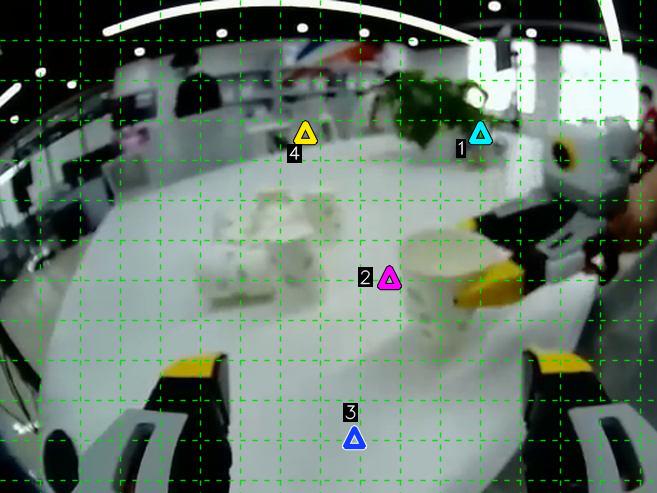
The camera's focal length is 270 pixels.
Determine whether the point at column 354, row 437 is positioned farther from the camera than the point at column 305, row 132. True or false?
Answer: false
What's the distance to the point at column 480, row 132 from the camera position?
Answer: 66.6cm
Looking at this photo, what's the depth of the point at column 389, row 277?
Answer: 32.8cm
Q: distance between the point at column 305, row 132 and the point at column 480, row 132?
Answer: 245.2cm
